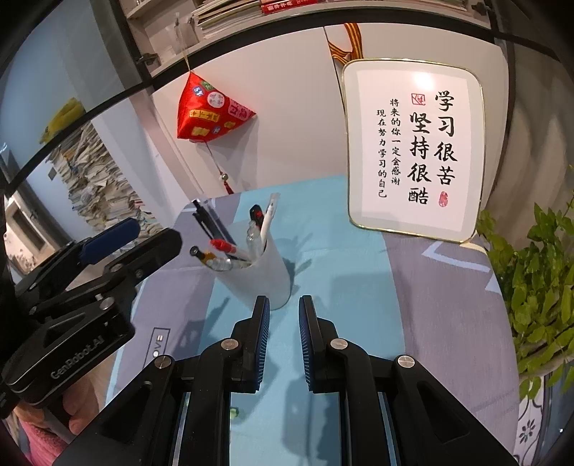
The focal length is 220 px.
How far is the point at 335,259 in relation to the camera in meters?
0.290

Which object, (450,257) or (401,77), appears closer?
(401,77)

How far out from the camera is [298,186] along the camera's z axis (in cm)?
42.3

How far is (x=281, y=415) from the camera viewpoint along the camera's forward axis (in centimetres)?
17.9

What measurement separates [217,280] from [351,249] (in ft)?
0.664

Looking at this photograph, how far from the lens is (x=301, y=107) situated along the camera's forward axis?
1.587 ft

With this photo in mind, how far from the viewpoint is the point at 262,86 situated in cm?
44.9

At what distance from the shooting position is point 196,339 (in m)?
0.265

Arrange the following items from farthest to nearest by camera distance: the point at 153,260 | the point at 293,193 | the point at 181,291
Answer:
the point at 293,193, the point at 181,291, the point at 153,260

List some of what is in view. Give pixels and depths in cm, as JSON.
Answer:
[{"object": "red-capped pen", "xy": [222, 246], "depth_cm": 18.5}, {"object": "cup", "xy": [258, 283], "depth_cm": 22.2}]

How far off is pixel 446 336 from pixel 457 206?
6.48 inches

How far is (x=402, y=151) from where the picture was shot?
23.4cm

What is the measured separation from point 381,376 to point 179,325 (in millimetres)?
303

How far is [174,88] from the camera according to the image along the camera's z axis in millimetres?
448

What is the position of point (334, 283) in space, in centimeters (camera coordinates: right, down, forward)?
(6.1, 4.7, 26.8)

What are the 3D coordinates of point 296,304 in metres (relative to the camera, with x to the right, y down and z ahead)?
(0.014, 0.073, 0.264)

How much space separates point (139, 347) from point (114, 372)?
0.082 metres
